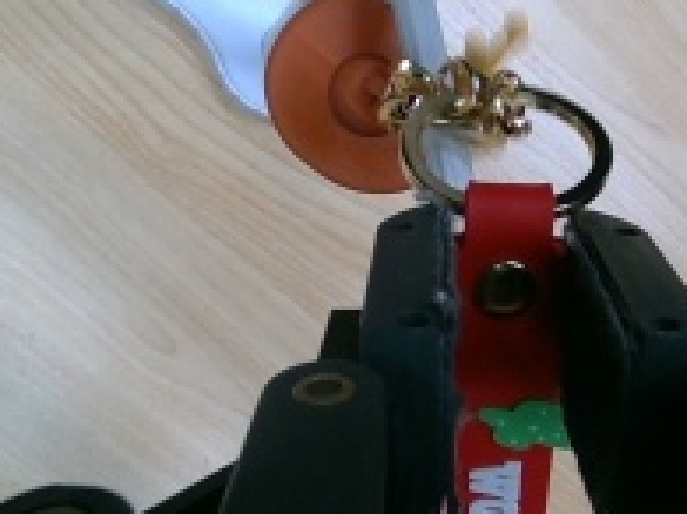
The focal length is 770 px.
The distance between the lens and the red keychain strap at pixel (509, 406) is 10.9 cm.
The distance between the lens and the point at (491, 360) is 10.6 cm.
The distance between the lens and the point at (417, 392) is 7.9 cm.
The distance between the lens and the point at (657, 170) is 37.0 cm.
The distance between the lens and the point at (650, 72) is 36.3 cm.
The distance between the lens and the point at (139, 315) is 33.1 cm.
